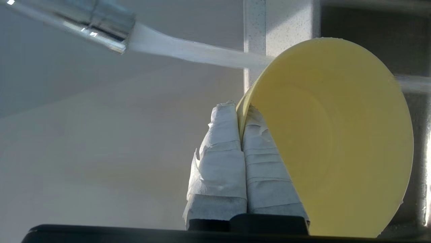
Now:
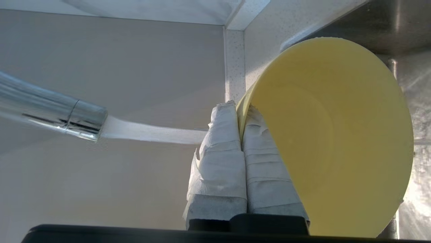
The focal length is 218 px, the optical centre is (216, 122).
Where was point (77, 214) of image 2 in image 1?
[91, 175]
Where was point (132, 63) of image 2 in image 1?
[146, 20]
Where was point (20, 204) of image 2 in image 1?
[35, 163]
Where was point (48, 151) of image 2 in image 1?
[60, 111]
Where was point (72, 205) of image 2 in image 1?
[86, 167]
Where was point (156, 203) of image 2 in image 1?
[170, 167]
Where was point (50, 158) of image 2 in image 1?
[63, 118]
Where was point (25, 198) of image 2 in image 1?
[40, 158]
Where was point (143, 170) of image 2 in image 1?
[157, 134]
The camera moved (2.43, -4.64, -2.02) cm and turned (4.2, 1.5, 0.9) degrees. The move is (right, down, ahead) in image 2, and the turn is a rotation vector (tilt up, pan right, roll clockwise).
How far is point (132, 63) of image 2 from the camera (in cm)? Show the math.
Same point in image 1: (146, 20)
Lens distortion: small
Corrected for the turn = (146, 20) rotated by (-4.2, -1.5, -0.9) degrees = (140, 39)
Shift in y = 39 − 63 = -24 px
Pixels from centre = 39 − 122 = -83 px
Depth = (focal length × move down − pixels from centre × move ahead) / shift = (218 × (-4.64) − (-83) × (-2.02)) / (-24) = (-1011.52 − 167.66) / (-24) = -1179.18 / (-24) = 49.1 cm
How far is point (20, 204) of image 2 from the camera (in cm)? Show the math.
Same point in image 1: (35, 163)
Lens distortion: small
Corrected for the turn = (35, 163) rotated by (-4.2, -1.5, -0.9) degrees = (23, 184)
Shift in y = 184 − 204 = -20 px
Pixels from centre = 184 − 122 = 62 px
Depth = (focal length × move down − pixels from centre × move ahead) / shift = (218 × (-4.64) − 62 × (-2.02)) / (-20) = (-1011.52 − (-125.24)) / (-20) = -886.28 / (-20) = 44.3 cm
